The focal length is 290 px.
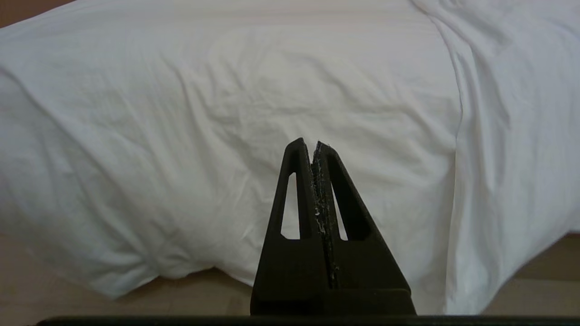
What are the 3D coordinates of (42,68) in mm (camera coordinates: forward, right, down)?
(436, -374, -142)

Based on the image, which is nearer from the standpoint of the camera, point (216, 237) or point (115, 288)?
point (216, 237)

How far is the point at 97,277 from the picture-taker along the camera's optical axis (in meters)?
0.561

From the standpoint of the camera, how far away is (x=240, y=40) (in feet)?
1.434

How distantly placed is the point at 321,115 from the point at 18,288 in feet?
2.980

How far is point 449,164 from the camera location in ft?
1.325

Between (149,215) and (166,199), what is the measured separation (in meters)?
0.046

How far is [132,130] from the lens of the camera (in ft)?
1.391

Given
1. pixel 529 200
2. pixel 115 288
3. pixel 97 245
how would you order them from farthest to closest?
pixel 115 288
pixel 97 245
pixel 529 200

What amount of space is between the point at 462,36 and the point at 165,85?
43.8cm

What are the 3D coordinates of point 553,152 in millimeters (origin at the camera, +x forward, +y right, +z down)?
(344, 313, -12)

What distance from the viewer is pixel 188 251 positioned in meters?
0.502

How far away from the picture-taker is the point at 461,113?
1.267 feet

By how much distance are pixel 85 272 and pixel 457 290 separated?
62.3 centimetres

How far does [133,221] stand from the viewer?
0.478 metres

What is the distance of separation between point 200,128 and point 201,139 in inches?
0.59

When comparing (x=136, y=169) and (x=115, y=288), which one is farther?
(x=115, y=288)

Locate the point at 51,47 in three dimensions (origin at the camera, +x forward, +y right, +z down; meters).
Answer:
(0.446, -0.368, -0.179)

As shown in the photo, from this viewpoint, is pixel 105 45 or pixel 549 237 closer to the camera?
pixel 549 237

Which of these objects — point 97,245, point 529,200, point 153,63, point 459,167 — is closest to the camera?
point 529,200

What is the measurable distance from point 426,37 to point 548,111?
18.4 cm

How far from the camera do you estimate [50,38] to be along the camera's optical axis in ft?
1.487

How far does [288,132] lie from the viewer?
0.404m
